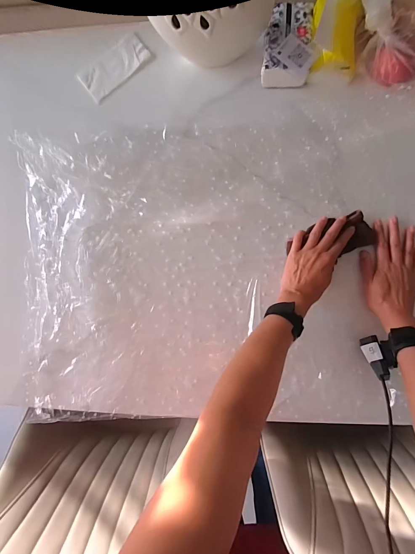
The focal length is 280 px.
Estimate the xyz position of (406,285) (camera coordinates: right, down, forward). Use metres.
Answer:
(0.363, 0.015, 0.511)

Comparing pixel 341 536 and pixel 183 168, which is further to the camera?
pixel 183 168

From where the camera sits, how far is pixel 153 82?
63.7cm

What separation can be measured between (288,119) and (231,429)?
506mm

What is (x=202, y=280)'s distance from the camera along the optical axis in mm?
571

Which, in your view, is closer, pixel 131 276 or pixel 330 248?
pixel 330 248

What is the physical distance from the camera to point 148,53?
61.5cm

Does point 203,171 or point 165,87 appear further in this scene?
point 165,87

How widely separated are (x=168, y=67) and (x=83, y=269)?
487 millimetres

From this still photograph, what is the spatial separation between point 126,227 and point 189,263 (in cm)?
15.5

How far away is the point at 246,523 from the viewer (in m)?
0.74

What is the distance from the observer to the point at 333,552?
418 millimetres

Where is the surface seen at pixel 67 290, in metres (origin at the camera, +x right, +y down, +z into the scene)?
(-0.289, 0.028, 0.581)

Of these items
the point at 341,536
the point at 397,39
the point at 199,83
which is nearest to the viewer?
the point at 341,536

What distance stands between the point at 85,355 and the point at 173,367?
0.18 metres

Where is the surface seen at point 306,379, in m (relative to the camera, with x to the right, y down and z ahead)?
(0.189, 0.195, 0.537)

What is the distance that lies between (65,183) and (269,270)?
18.22 inches

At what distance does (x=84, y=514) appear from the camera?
0.50 meters

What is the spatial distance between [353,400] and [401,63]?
24.41 inches

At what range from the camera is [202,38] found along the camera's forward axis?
0.52m

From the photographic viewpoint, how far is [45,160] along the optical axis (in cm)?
59.0

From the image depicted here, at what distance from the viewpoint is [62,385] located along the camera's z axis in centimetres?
56.9

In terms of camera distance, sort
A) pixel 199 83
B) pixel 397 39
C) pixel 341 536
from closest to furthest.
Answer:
pixel 341 536 < pixel 397 39 < pixel 199 83
